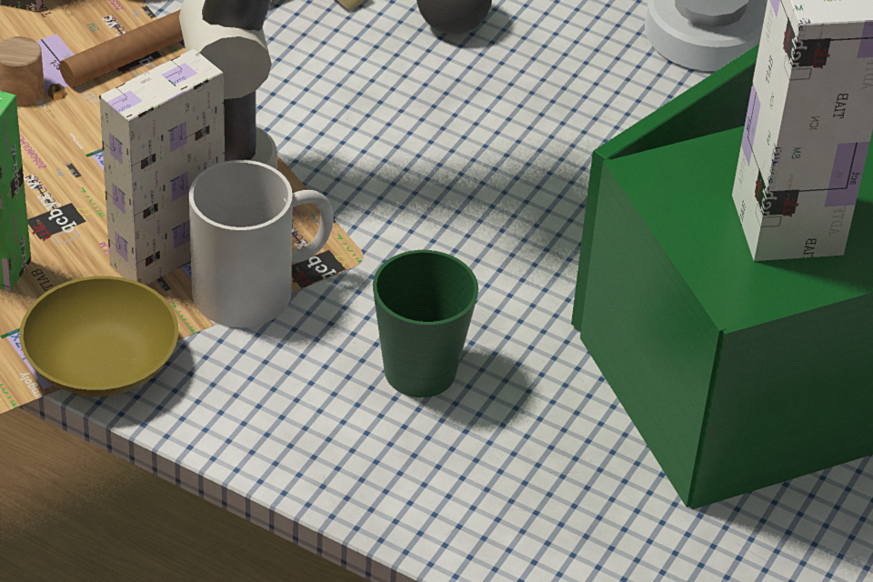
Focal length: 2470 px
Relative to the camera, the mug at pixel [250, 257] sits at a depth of 6.1 ft.
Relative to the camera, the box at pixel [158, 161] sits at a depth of 6.1 ft.
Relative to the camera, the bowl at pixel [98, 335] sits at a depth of 6.2 ft.
